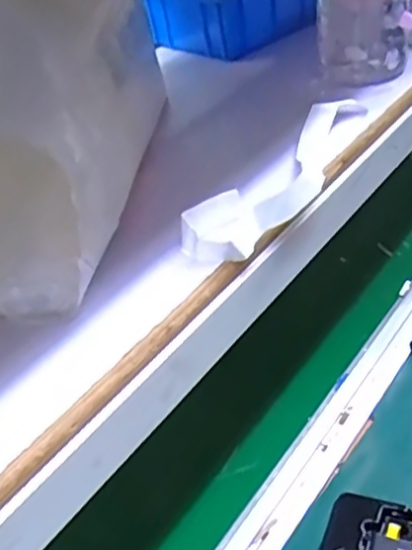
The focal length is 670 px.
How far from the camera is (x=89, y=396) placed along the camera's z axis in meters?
0.34

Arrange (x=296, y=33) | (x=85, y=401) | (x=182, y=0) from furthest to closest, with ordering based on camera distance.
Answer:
(x=296, y=33)
(x=182, y=0)
(x=85, y=401)

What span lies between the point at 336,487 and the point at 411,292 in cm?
26.4

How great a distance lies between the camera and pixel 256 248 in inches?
16.59

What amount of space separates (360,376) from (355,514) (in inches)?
7.64

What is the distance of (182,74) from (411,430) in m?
0.39

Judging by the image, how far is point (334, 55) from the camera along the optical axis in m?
0.60

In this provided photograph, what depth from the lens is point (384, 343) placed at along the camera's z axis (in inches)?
25.96

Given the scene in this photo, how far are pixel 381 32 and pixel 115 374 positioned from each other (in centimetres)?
38.5

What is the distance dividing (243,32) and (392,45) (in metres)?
0.16

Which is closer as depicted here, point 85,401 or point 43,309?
point 85,401

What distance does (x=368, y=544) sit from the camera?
0.45 m

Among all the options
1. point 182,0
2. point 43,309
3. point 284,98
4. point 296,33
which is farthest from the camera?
point 296,33

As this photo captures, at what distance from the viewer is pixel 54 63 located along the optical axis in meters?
0.39

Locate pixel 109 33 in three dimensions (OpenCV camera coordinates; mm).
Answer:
(-63, -159, 470)

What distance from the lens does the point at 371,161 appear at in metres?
0.53

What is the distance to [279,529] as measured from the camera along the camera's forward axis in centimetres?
51.6

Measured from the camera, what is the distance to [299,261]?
465 mm

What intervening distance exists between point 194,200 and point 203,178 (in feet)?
0.09

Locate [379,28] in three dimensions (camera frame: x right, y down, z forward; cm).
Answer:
(14.4, -20.2, 56.8)

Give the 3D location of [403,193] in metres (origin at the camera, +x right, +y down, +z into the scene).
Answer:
(0.256, -0.104, 0.866)

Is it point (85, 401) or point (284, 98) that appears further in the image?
point (284, 98)

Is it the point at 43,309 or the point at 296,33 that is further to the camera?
the point at 296,33
